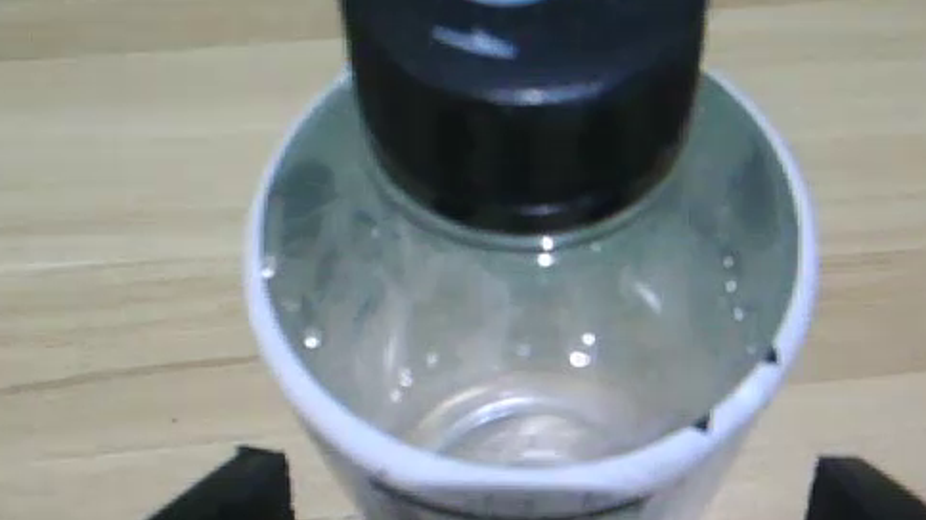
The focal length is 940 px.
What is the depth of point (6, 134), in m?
0.301
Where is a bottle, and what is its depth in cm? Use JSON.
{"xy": [530, 270], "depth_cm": 8.6}
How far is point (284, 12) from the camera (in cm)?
32.7
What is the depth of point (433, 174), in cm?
7.8
